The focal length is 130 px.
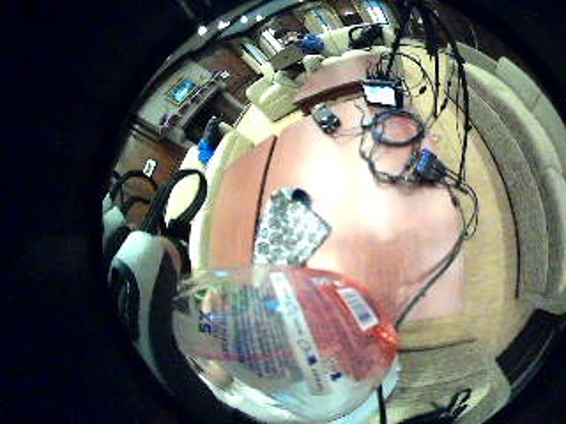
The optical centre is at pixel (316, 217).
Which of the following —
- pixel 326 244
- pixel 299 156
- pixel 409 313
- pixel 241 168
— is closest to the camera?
pixel 409 313

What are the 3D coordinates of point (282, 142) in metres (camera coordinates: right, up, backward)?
(-0.161, 0.349, -0.564)

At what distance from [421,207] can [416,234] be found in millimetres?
62

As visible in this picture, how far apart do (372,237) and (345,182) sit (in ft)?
0.537

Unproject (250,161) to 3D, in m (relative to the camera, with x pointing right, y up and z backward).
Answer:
(-0.368, 0.307, -0.662)

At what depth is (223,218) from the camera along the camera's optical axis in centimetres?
65.9

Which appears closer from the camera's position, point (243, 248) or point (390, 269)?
point (390, 269)

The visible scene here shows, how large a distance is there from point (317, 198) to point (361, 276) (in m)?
0.241

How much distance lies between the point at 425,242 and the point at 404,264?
65 mm

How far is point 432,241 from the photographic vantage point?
0.729ft

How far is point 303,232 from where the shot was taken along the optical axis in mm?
367

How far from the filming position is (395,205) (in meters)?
0.284

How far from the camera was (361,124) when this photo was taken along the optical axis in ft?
1.215

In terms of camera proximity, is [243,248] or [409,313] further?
[243,248]

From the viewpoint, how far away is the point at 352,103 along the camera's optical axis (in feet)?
1.406

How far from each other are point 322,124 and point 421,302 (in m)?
0.610

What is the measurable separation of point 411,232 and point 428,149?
0.770 ft

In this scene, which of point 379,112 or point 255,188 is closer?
point 379,112

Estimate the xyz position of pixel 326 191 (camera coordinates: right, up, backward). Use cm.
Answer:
(2.8, 7.2, -38.2)

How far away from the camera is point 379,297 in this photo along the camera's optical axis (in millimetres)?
251

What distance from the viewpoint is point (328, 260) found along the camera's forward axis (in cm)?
33.2

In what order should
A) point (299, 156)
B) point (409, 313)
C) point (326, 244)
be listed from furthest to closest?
1. point (299, 156)
2. point (326, 244)
3. point (409, 313)

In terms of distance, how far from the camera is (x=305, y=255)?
1.159ft
